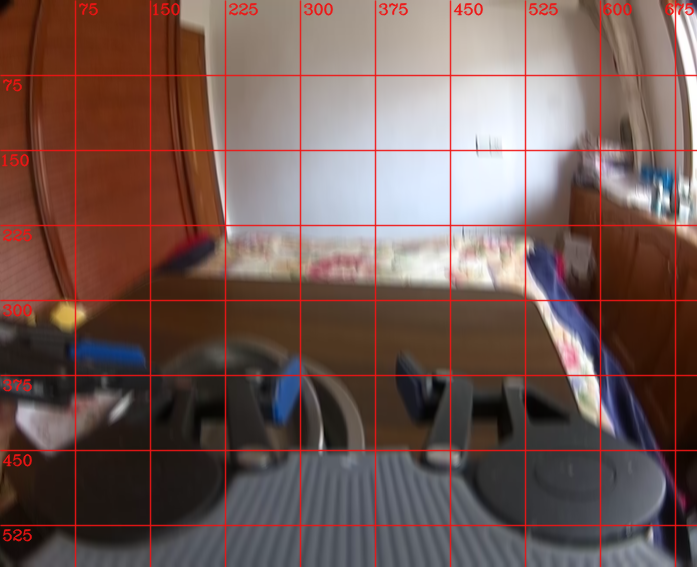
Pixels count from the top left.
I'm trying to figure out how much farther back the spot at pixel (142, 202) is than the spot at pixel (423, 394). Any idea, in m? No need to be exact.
roughly 0.9 m
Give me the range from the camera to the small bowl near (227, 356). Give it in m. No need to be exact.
roughly 0.2 m
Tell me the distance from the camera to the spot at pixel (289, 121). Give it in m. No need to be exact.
roughly 2.0 m
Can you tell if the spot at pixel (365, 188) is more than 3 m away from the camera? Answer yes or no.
no
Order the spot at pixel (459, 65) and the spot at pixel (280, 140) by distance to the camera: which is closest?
the spot at pixel (459, 65)
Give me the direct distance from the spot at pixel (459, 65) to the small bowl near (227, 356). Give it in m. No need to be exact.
roughly 2.1 m
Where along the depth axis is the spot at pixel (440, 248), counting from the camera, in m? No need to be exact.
roughly 1.3 m
